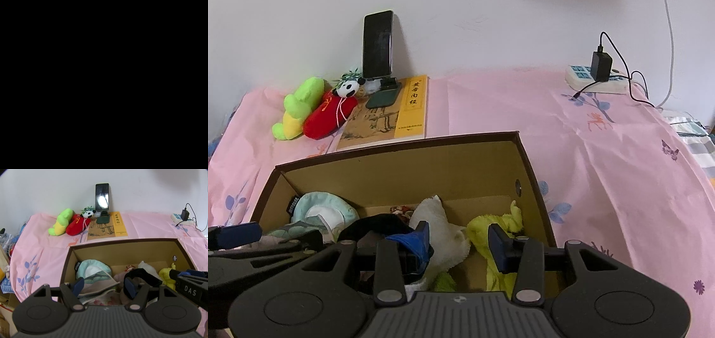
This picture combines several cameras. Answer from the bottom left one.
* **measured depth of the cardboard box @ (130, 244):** 24.7cm.
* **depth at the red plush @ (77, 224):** 44.5cm.
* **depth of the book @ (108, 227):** 44.5cm.
